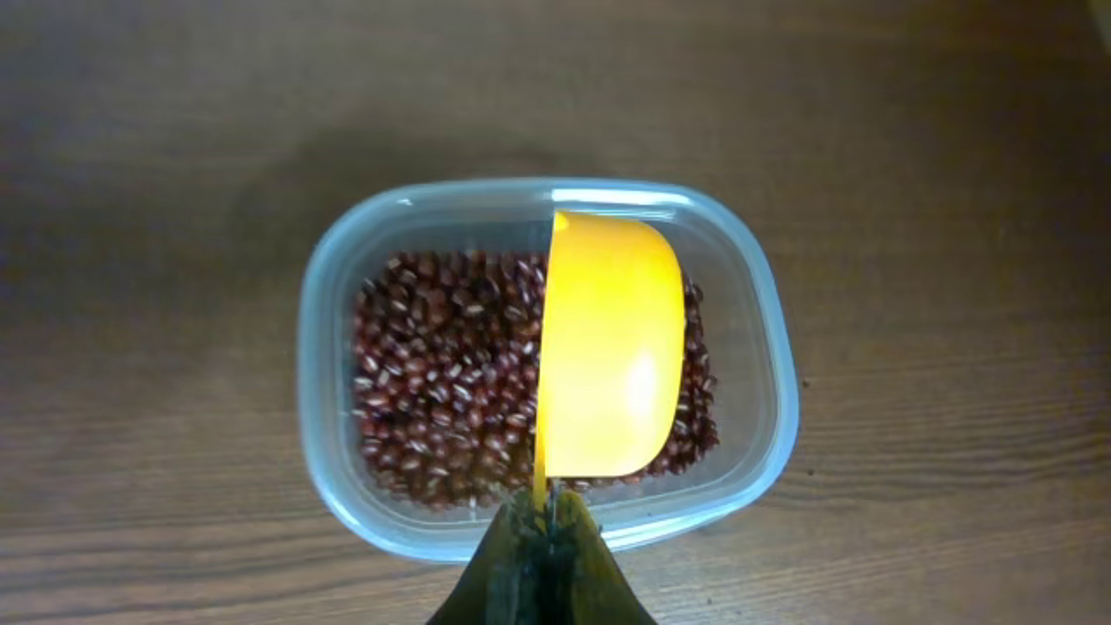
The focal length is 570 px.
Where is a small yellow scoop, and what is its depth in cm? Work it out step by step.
Location: (611, 344)
Edge pixels: (542, 358), (679, 368)
Span in the image = sqrt((679 - 542)^2 + (368 - 358)^2) = 137 px
True span: about 2.4 cm
Distance from the camera = focal length * true span / span in the image = 570 * 2.4 / 137 = 10.0 cm
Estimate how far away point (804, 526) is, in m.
0.262
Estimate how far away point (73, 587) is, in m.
0.196
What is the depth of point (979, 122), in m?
0.365
